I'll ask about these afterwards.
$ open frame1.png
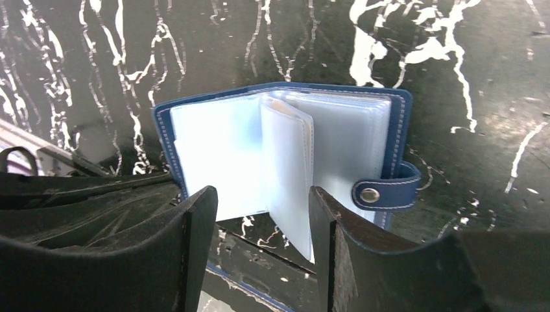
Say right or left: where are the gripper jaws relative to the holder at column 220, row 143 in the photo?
right
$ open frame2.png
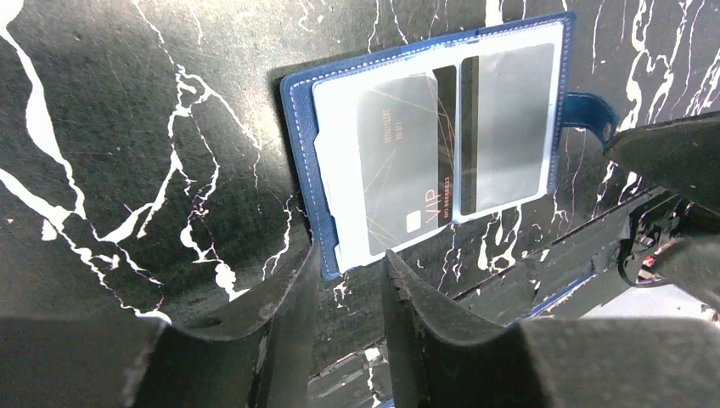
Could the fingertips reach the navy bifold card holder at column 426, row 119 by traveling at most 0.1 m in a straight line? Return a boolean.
true
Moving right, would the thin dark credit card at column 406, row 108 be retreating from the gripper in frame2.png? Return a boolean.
true
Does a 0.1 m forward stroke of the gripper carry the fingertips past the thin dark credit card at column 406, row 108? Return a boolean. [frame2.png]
true
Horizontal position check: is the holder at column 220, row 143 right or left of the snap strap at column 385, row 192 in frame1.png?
left
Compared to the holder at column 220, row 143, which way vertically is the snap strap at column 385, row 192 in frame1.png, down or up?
down
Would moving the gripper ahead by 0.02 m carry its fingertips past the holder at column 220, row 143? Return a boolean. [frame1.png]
false
